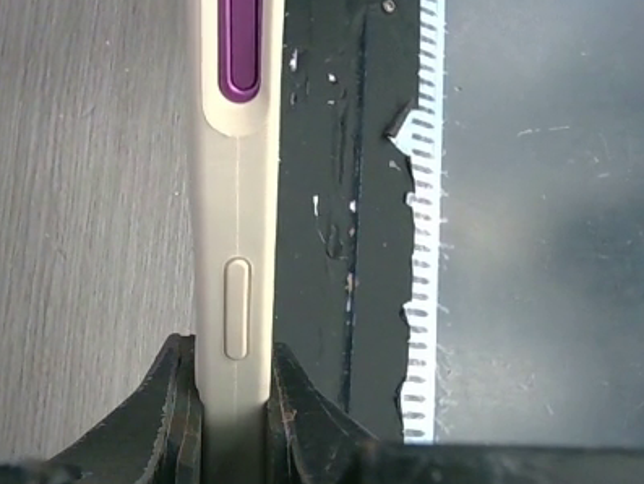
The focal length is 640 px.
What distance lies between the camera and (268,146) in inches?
3.33

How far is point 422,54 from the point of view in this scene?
0.47 meters

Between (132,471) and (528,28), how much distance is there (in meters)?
0.53

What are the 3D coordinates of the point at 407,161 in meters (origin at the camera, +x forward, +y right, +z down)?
(0.442, 0.057, -0.054)

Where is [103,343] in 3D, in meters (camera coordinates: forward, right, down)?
(0.322, -0.115, 0.053)

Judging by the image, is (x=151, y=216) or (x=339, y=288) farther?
(x=339, y=288)

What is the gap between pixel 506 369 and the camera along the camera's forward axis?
457mm

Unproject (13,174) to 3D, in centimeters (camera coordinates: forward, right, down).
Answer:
(31.4, -15.9, -3.5)

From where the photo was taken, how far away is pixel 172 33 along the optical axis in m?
0.38

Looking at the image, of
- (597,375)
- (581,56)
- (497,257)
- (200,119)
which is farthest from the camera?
(581,56)

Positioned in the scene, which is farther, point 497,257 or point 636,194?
point 636,194

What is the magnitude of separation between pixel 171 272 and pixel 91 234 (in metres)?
0.05

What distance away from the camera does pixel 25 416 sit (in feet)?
0.97

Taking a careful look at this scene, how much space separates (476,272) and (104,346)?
261 millimetres

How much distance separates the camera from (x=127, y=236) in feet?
1.11

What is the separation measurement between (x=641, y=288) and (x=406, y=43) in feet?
0.91

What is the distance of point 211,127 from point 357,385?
330 mm

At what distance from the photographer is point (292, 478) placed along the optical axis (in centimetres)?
6.9

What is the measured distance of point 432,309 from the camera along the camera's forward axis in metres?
0.43

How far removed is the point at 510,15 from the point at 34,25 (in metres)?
0.36

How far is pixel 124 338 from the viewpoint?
329 millimetres

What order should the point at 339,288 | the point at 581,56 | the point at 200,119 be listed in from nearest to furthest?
the point at 200,119 < the point at 339,288 < the point at 581,56

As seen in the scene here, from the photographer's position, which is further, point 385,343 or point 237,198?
point 385,343
